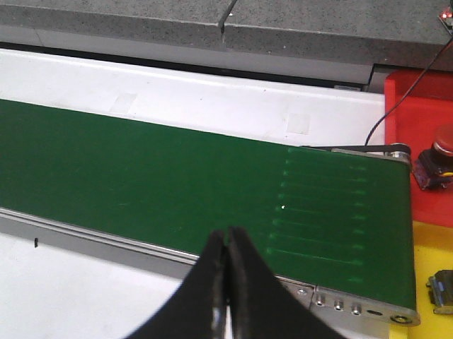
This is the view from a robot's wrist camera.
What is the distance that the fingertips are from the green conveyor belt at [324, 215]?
22.7 cm.
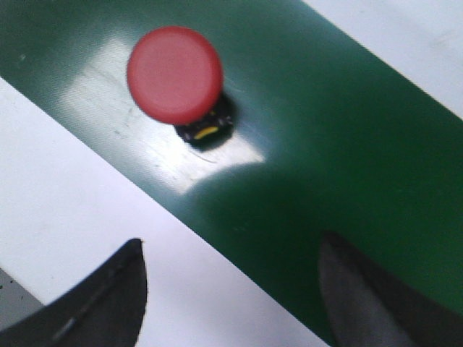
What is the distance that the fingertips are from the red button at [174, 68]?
6.7 cm.
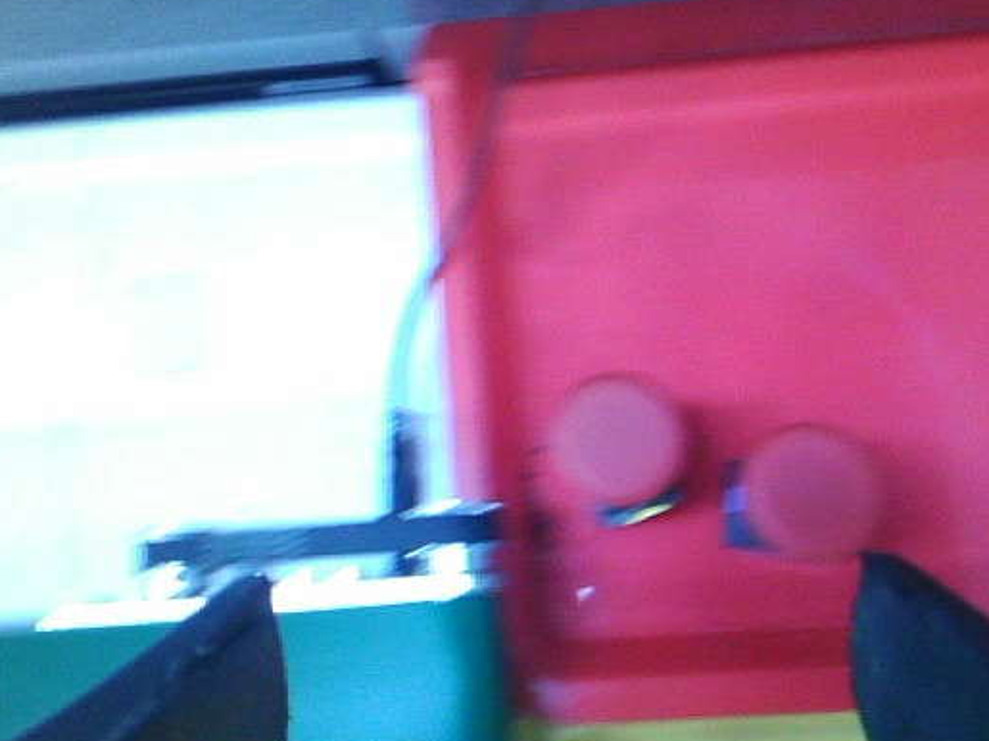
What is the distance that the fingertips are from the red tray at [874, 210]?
27.3 cm.
